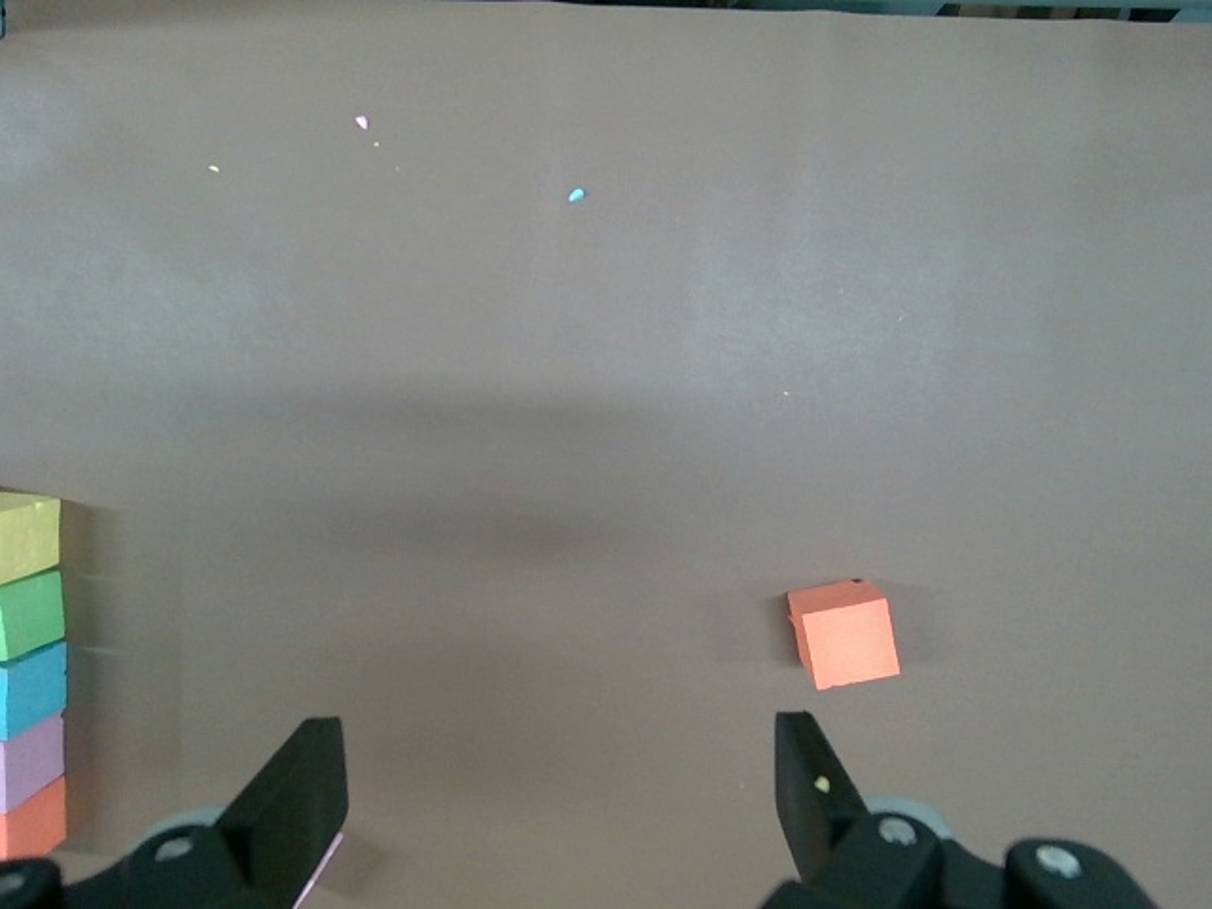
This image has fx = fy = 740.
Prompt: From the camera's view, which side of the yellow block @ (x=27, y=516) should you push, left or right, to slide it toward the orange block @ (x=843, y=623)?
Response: left

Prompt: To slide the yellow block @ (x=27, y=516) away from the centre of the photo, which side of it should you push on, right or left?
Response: right

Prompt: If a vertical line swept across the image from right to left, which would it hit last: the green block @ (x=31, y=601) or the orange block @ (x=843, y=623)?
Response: the green block

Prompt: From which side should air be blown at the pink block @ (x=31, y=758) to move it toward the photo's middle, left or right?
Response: left

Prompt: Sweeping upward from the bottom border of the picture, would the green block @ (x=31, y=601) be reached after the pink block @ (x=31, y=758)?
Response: yes

